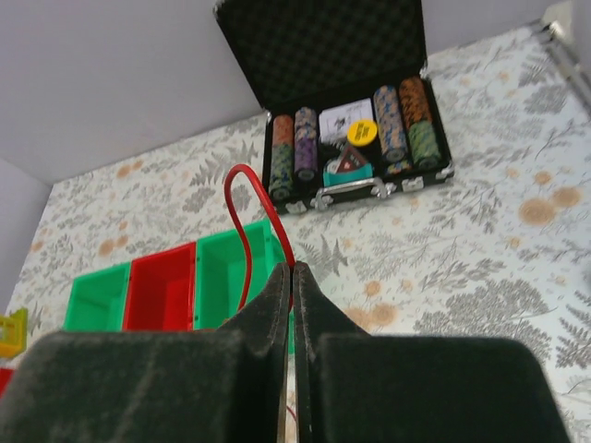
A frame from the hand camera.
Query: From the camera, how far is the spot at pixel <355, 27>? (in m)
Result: approx. 0.567 metres
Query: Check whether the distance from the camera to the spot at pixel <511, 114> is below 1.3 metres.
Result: yes
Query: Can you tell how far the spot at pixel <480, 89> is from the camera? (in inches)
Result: approx. 23.4 inches
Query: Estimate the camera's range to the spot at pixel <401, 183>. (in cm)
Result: approx. 52.6 centimetres
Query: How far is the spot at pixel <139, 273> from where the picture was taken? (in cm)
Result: approx. 56.8 centimetres
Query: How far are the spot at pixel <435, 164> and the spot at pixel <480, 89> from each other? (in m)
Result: approx. 0.190 metres
